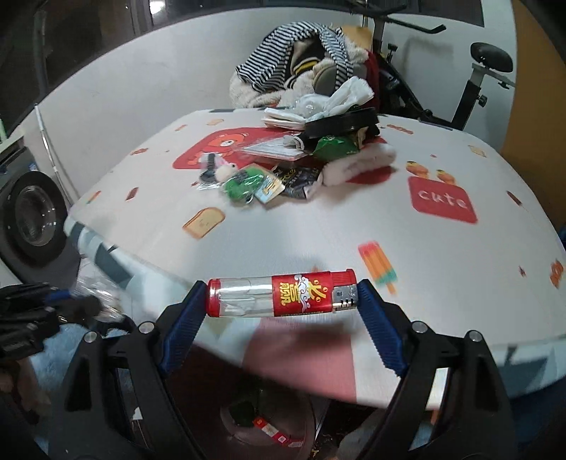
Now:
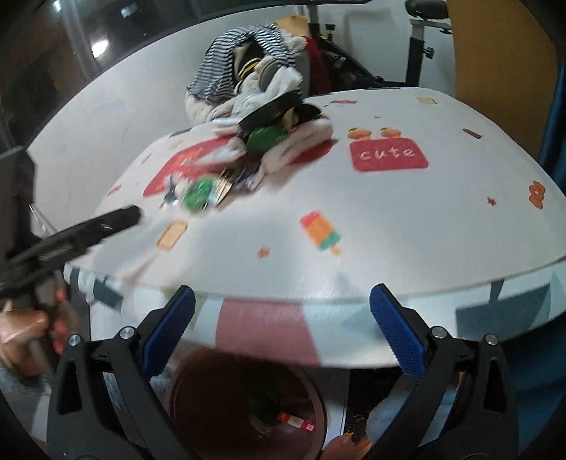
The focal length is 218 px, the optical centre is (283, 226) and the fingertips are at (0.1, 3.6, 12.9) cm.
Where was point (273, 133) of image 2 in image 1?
[346, 145]
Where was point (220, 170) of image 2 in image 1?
[271, 166]
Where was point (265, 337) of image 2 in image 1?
[303, 365]
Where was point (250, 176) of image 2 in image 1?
[307, 183]
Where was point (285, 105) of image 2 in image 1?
[362, 121]
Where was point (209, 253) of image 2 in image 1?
[250, 256]
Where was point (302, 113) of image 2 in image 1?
[368, 132]
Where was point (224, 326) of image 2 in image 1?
[257, 345]
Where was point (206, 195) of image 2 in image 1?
[254, 189]
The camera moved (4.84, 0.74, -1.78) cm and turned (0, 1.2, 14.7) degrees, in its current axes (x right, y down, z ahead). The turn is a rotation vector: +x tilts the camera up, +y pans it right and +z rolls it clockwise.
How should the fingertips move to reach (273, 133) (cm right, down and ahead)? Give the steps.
Same point in image 1: (346, 145)
Lens distortion: small
With the camera's turn undone = (346, 145) rotated by (0, -1.2, -14.7) degrees = (319, 133)
Shift in x = 319 - 273 = 46 px
Pixels from centre = 319 - 283 = 36 px
Depth = (focal length * move right - pixels from centre * move ahead) / shift = (218 * 4.84 - 36 * (-1.78)) / 46 = (1055.12 - (-64.08)) / 46 = 1119.2 / 46 = 24.3 cm
Right of the camera ≈ -1.2 cm
Down from the camera ≈ -11.1 cm
From the fingertips = (right, down, depth) - fingertips = (-1.2, -11.1, 24.3) - (0.1, 3.6, 12.9) = (-1.3, -14.7, 11.4) cm
Between the fingers? no
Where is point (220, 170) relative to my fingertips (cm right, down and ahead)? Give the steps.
Same point in image 1: (271, 166)
Lens distortion: too large to triangulate
Estimated depth ≈ 28.8 cm
Right of the camera ≈ -8.8 cm
Down from the camera ≈ -7.8 cm
From the fingertips = (right, down, depth) - fingertips = (-8.8, -7.8, 28.8) - (0.1, 3.6, 12.9) = (-8.9, -11.4, 15.9) cm
Between the fingers? no
